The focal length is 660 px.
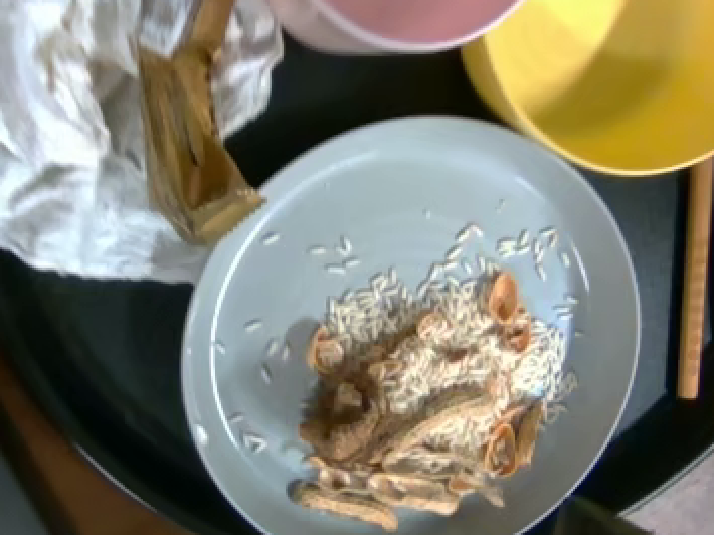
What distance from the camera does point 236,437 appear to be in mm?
266

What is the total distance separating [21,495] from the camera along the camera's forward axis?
21.2 cm

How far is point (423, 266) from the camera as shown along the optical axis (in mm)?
275

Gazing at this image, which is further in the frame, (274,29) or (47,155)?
(274,29)

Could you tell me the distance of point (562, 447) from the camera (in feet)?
0.974

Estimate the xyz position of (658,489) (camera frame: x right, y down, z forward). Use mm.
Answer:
(133, 100, 309)

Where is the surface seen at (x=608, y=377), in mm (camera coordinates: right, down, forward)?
(108, 48, 300)

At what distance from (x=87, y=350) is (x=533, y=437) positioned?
19.2cm

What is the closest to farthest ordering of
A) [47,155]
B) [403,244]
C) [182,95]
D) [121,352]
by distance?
[47,155] → [182,95] → [121,352] → [403,244]

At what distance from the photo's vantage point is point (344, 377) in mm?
268

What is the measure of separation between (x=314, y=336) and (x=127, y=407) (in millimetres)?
82

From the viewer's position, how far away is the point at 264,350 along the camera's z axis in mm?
263

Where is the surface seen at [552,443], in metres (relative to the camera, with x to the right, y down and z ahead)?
(0.084, 0.078, 0.298)

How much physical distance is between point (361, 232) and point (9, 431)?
0.164 meters

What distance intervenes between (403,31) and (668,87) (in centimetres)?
14.6

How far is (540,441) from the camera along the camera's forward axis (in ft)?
0.979

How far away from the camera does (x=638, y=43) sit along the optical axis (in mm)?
281

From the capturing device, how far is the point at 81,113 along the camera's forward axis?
0.205 meters

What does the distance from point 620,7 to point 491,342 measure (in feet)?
0.464

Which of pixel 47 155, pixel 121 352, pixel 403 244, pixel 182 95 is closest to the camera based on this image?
pixel 47 155

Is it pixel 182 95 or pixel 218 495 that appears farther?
pixel 218 495

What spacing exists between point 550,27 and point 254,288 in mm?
155

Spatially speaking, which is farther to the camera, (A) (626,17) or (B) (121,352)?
(A) (626,17)
